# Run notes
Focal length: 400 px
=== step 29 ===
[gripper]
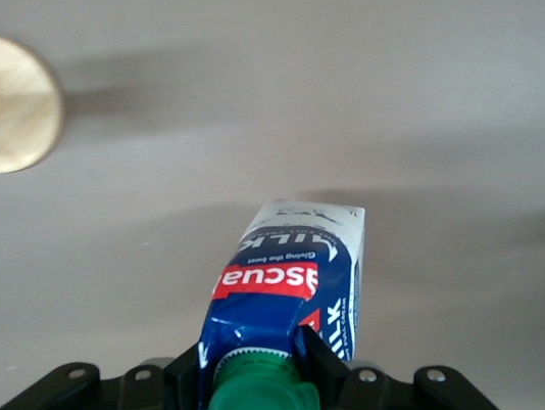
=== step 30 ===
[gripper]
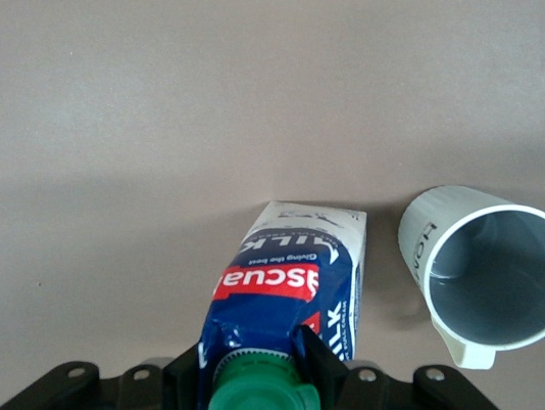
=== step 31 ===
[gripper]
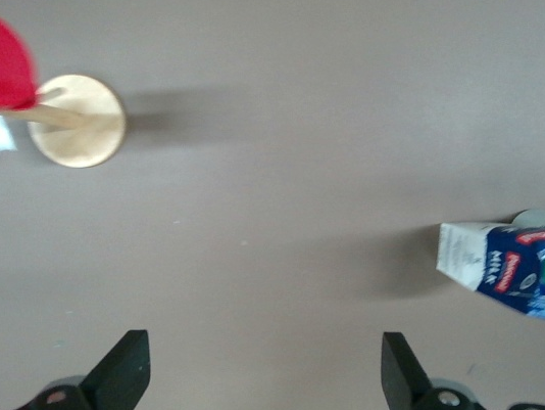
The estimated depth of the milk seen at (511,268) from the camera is 413 millimetres.
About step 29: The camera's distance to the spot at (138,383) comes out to 110 millimetres.
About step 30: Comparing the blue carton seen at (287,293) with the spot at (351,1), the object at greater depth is the spot at (351,1).
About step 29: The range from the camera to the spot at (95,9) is 370 millimetres.
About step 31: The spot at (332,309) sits 588 millimetres from the camera.
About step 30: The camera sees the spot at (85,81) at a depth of 314 millimetres.
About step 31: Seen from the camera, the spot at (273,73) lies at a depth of 550 millimetres.
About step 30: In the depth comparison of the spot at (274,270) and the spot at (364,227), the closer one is the spot at (274,270).
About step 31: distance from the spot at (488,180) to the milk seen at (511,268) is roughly 197 millimetres
